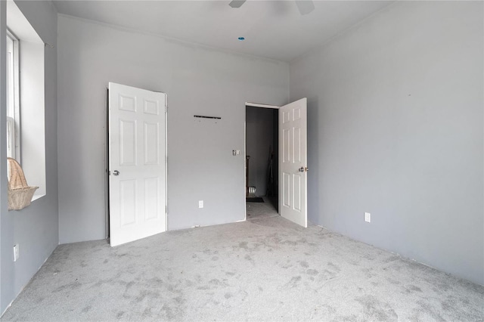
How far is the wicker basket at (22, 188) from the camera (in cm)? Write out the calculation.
Edges: (14, 158), (15, 210)
Actual size ≈ 39.2 cm
Size in the image = sqrt((15 - 14)^2 + (210 - 158)^2) = 52 px
Focal length ≈ 230 px
Distance from the camera = focal length * actual size / size in the image = 230 * 39.2 / 52 = 173.4 cm
